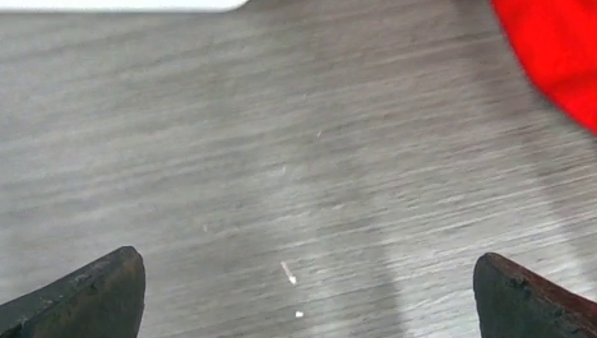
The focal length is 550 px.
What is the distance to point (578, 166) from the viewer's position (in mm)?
242

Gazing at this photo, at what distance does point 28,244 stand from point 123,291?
125 mm

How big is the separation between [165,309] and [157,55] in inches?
4.54

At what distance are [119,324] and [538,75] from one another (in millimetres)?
211

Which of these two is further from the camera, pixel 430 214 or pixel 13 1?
pixel 13 1

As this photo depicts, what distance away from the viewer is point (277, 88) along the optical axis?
254 mm

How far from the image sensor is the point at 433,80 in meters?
0.26

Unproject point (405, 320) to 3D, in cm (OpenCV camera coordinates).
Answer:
(4.4, 6.3, 22.5)

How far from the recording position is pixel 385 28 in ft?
0.86

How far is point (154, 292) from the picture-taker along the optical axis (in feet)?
0.75

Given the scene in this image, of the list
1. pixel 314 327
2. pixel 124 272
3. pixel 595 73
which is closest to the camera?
pixel 124 272

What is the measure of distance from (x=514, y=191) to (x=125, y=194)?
0.558 ft

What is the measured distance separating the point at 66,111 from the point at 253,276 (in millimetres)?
113

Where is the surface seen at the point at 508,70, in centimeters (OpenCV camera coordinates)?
(9.8, -4.6, 25.6)

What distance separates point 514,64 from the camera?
257 mm

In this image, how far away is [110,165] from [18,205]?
0.04 m

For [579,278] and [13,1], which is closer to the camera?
[579,278]

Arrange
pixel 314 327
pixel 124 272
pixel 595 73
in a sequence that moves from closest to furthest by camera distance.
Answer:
pixel 124 272 < pixel 314 327 < pixel 595 73

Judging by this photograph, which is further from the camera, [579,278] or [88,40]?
[88,40]

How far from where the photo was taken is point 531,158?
0.800ft

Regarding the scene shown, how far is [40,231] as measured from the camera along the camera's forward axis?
237 mm

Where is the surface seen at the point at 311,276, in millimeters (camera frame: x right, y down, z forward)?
(6, 45, 230)

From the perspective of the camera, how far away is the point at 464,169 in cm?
24.3
